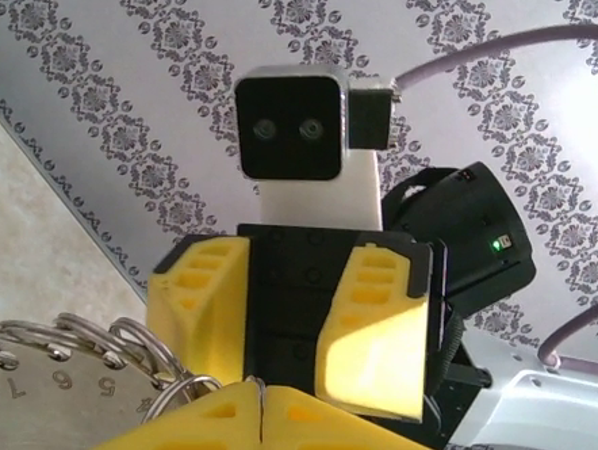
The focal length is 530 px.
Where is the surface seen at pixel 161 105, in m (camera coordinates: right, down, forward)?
(-0.170, -0.148, 0.647)

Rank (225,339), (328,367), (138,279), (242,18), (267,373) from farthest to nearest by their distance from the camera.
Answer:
(138,279) > (242,18) > (267,373) > (225,339) > (328,367)

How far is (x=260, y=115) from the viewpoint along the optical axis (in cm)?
20.5

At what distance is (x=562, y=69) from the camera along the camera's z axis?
0.623 m

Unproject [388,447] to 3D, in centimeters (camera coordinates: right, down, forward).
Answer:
(1.2, 2.9, 7.1)

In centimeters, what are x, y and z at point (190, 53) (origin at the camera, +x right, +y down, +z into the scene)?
(-13.0, -20.5, 62.6)

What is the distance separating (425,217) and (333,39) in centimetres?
40.3

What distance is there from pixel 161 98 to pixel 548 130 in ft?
1.527

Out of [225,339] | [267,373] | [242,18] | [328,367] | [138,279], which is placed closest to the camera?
[328,367]

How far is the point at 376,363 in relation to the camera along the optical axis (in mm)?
138

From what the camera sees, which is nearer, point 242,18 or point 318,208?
point 318,208

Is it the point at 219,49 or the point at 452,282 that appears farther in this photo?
the point at 219,49

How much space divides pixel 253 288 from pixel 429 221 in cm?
11.2

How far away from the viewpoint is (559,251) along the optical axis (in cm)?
69.9

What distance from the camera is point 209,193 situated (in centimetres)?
68.4

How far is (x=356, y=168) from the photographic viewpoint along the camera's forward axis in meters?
0.208

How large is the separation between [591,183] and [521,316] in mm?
192

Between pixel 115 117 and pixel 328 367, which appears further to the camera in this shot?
pixel 115 117

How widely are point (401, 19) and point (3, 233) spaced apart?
0.479 meters

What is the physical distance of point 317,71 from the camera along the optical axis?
0.198 meters

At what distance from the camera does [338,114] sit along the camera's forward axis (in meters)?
0.198

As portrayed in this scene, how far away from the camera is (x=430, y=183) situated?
0.308 meters

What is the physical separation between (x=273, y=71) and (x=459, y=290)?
0.154 m
